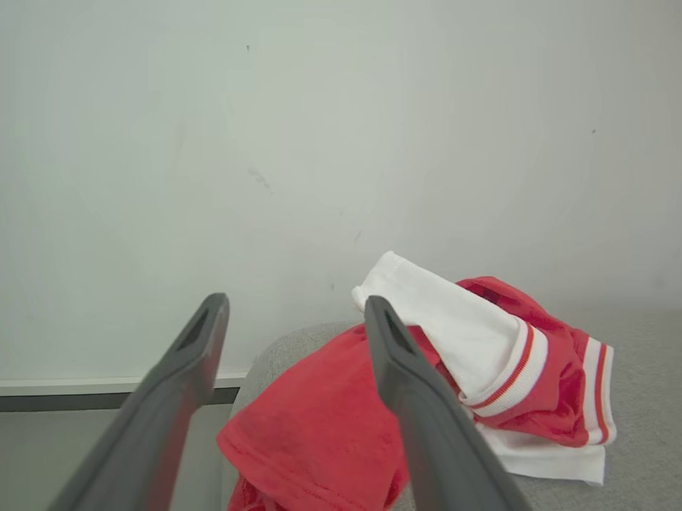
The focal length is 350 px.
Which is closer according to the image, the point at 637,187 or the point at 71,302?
the point at 71,302

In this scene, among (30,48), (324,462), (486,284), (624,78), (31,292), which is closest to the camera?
(324,462)

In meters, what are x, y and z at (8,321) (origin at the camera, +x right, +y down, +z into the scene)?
(-0.518, 0.101, 0.467)

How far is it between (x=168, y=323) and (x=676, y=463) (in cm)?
59.2

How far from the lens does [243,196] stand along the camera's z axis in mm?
497

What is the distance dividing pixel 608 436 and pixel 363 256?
424 millimetres

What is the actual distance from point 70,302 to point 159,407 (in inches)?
22.47

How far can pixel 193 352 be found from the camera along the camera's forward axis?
0.251 ft

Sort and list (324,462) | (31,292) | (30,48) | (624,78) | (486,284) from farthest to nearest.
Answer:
(624,78)
(31,292)
(30,48)
(486,284)
(324,462)

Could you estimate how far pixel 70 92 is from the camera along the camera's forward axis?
393 mm

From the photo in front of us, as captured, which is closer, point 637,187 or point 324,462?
point 324,462

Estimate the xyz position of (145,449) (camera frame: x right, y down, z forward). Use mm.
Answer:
(-34, 34, 53)

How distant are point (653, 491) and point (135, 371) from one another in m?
0.653

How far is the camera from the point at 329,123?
19.35 inches

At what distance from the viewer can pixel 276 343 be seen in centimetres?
33.8

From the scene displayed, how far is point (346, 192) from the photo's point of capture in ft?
1.758

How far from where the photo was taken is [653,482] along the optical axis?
7.56 inches

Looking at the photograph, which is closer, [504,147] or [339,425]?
[339,425]

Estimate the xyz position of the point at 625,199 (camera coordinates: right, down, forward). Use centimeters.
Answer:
(51.0, -9.9, 66.8)

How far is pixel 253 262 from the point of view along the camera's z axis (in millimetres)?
539

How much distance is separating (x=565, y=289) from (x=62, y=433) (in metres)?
0.972

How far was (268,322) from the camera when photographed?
0.589 m

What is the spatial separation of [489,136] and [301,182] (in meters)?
0.293
